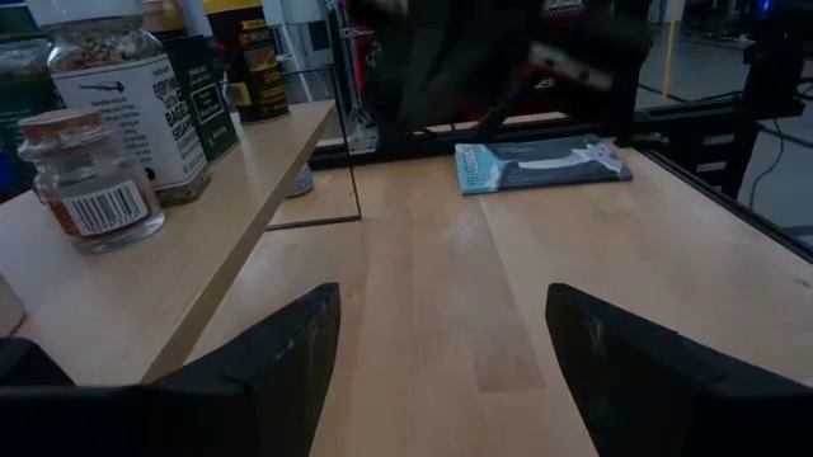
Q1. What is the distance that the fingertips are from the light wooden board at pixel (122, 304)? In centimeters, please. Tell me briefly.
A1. The light wooden board at pixel (122, 304) lies roughly 12.3 centimetres from the fingertips.

